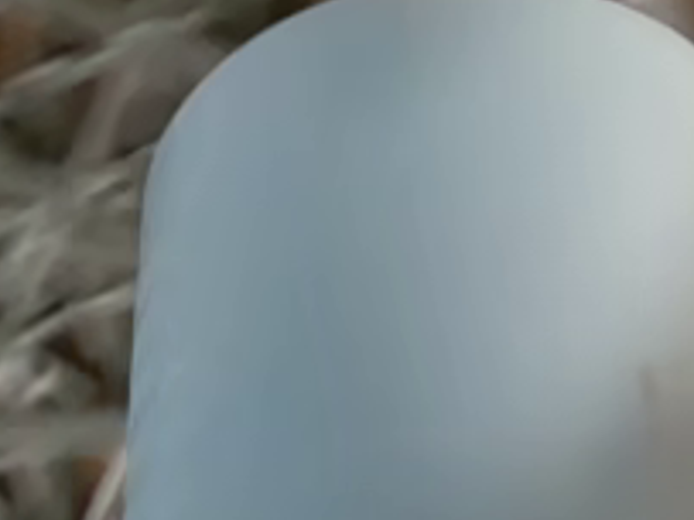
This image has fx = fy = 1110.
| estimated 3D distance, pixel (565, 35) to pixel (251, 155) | 3.0 centimetres |
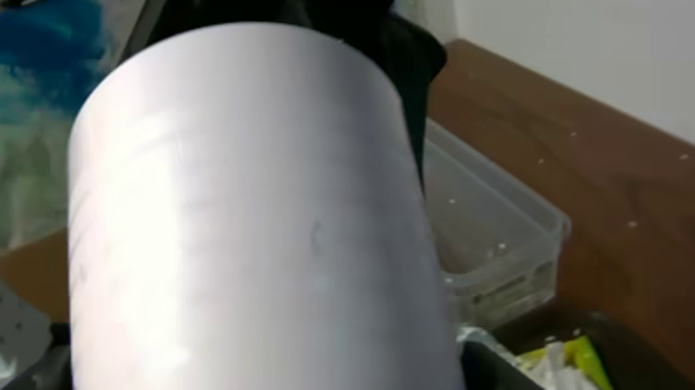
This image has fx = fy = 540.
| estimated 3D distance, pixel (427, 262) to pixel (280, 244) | 2.8 centimetres |
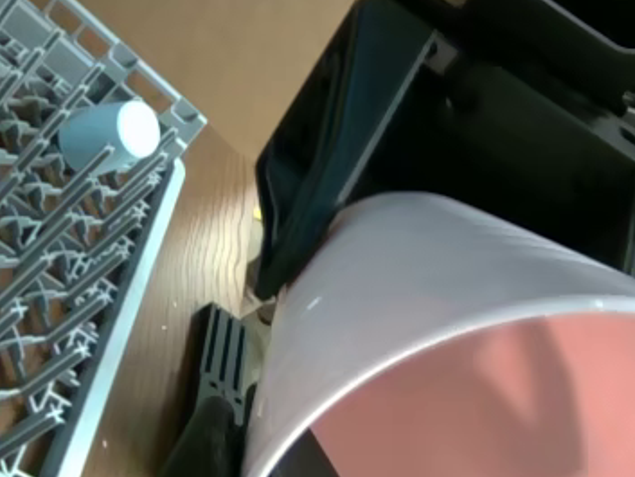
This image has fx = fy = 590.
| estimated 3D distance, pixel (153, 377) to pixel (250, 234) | 31.9 centimetres |
